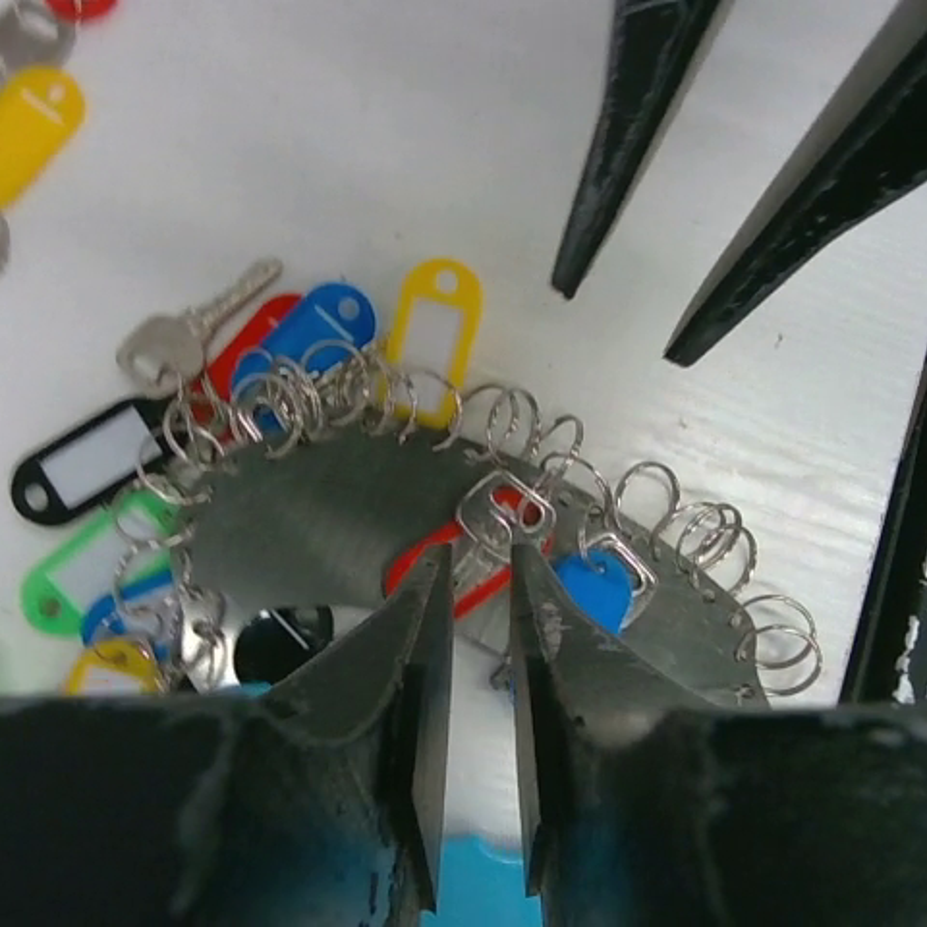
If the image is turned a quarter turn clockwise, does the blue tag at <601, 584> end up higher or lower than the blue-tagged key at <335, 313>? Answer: lower
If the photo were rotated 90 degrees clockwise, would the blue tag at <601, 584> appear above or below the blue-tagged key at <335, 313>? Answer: below
